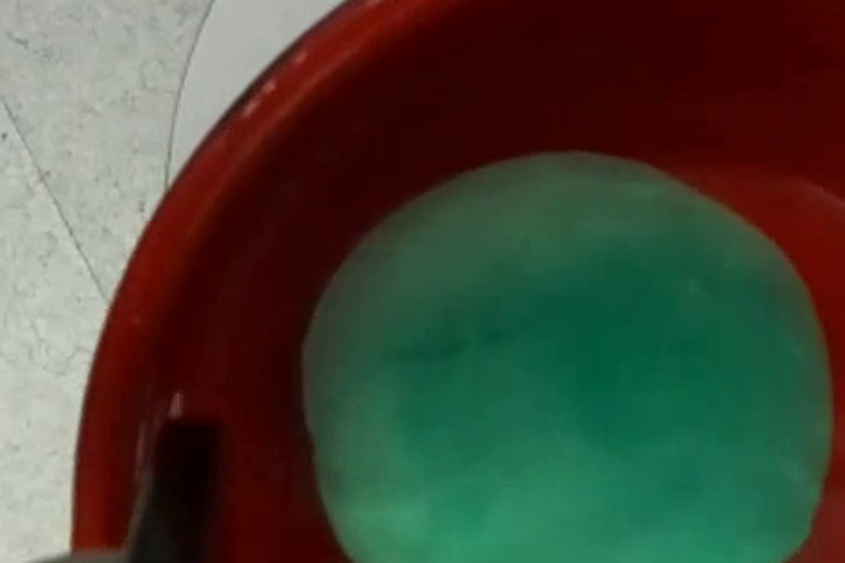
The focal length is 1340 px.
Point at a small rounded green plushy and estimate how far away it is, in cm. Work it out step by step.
Location: (569, 393)
Endpoints: (318, 486), (814, 315)
Apparent span = sqrt((814 - 318)^2 + (486 - 315)^2) = 525 px
Real span ≈ 6.1 cm
Depth = focal length * real span / apparent span = 1340 * 6.1 / 525 = 15.6 cm
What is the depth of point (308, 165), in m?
0.158
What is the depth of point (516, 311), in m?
0.152
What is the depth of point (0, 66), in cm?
69.2
